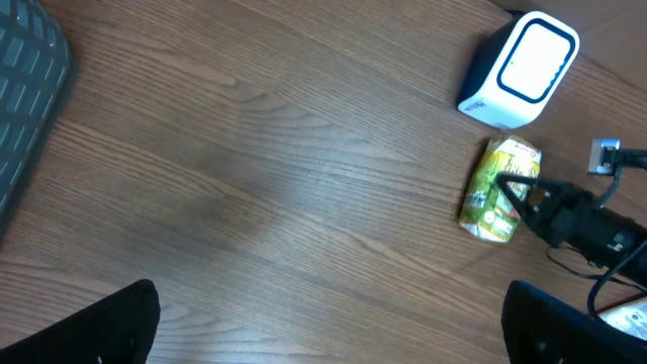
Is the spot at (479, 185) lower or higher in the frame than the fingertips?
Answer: higher
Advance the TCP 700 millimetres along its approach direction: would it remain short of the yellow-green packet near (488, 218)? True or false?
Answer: false
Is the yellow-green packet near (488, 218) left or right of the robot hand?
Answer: right
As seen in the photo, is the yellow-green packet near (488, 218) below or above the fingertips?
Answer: above
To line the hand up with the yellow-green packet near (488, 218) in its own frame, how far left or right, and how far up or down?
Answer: right by 214 millimetres and down by 159 millimetres
